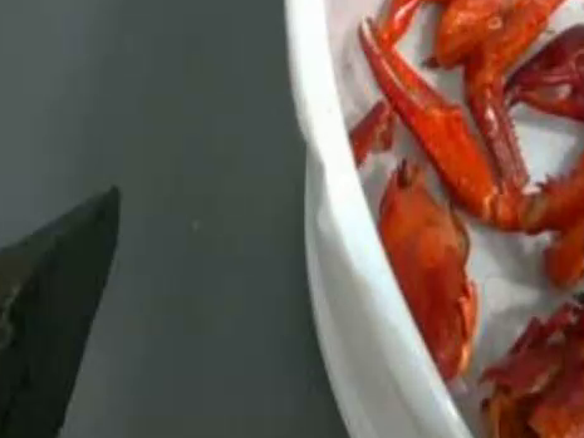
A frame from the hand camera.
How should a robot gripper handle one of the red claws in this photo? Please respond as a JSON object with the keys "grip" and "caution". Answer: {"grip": "Close gently around the thick part of the claw and lift it slowly clear of the other pieces.", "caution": "Avoid squeezing hard, as the shell may crack or slip, and do not strike the rim of the container."}
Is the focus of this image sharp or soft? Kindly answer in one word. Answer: Soft
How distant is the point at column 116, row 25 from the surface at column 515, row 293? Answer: Just about 14 cm.
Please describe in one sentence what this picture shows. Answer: A white container holding red-orange crustacean claws and shell pieces rests on a plain grey surface, with a dark, pointed gripper finger visible at the left edge.
